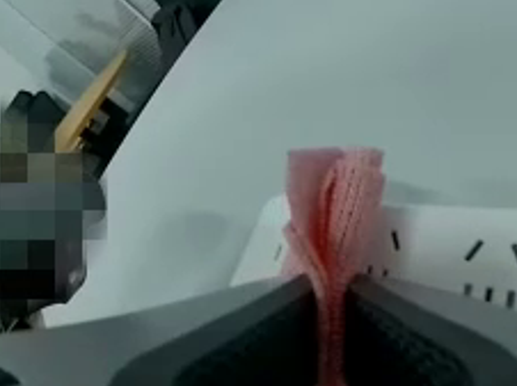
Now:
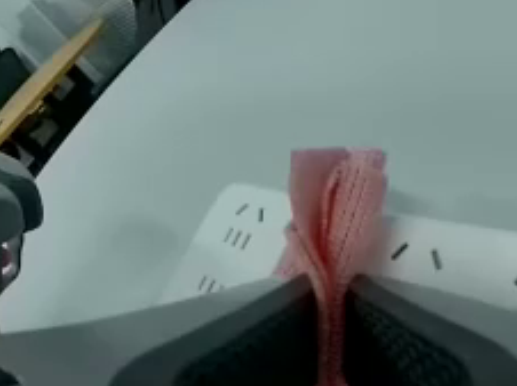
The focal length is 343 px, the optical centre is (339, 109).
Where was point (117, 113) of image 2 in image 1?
[152, 134]
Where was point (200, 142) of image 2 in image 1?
[236, 156]
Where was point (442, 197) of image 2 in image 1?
[504, 181]
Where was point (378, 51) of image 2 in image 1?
[408, 34]
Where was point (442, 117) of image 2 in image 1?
[489, 93]
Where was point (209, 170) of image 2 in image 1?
[248, 183]
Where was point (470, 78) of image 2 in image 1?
[512, 47]
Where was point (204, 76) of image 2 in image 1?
[232, 88]
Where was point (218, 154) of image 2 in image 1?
[256, 165]
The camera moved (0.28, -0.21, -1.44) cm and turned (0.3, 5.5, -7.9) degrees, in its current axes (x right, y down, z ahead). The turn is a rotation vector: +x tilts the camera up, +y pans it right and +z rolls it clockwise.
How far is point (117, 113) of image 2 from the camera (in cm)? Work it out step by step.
In image 1: (152, 134)
Lens distortion: too large to triangulate
Depth ≈ 43.0 cm
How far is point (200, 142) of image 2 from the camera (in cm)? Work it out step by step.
In image 1: (236, 156)
Lens distortion: too large to triangulate
Depth ≈ 28.0 cm
